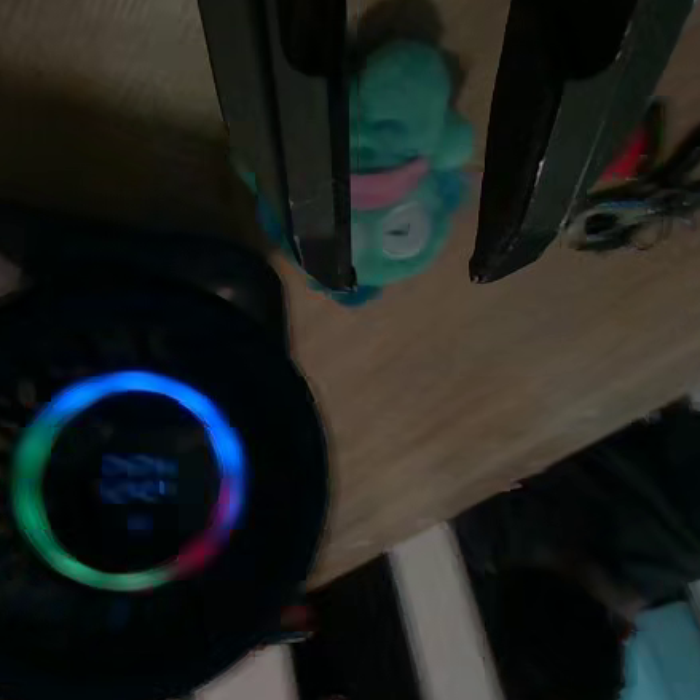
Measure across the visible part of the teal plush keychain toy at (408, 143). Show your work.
Physical span ≈ 8.7 cm
Endpoints: (395, 280), (418, 42)
Span in pixels = √((418 - 395)² + (280 - 42)²) = 239 px
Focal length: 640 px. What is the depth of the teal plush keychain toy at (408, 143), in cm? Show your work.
Depth = focal length × physical span / span in pixels = 640 × 8.7 / 239 = 23.3 cm
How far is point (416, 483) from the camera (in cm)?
64.5
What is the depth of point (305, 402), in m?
0.231
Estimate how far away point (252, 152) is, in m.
0.075
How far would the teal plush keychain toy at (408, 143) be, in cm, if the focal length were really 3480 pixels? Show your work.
Depth = focal length × physical span / span in pixels = 3480 × 8.7 / 239 = 126.7 cm
